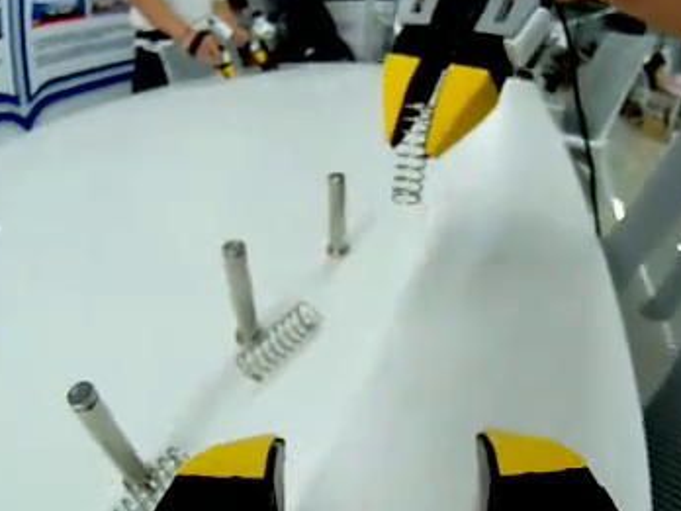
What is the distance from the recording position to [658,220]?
0.846ft

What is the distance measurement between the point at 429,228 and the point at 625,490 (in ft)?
0.809

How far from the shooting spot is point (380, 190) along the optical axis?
400mm

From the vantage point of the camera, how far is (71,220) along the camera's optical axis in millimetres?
355

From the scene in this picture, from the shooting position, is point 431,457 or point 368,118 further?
point 368,118

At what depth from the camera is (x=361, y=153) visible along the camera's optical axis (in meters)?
0.505

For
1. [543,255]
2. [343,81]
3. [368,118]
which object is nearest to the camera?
[543,255]

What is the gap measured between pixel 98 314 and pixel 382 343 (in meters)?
0.181

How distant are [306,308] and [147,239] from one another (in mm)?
173

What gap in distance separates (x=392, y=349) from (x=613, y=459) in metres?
0.128

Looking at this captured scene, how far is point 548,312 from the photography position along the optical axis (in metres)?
0.235

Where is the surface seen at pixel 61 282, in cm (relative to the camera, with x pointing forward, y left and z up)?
(26.5, 21.3, -2.2)

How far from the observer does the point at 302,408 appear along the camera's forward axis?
18.2 centimetres

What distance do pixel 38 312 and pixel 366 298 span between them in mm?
231

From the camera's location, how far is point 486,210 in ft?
1.185

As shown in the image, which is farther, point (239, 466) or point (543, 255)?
point (543, 255)

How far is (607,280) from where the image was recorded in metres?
0.261

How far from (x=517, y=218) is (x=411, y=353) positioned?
0.662ft

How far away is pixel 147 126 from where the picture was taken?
0.690 meters

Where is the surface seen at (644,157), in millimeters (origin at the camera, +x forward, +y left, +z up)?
(2936, -2730, 873)

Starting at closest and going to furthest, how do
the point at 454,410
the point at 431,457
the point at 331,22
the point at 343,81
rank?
1. the point at 431,457
2. the point at 454,410
3. the point at 343,81
4. the point at 331,22

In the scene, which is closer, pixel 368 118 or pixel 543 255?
pixel 543 255

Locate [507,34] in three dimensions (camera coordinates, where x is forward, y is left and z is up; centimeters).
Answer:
(16.5, -7.8, 10.5)
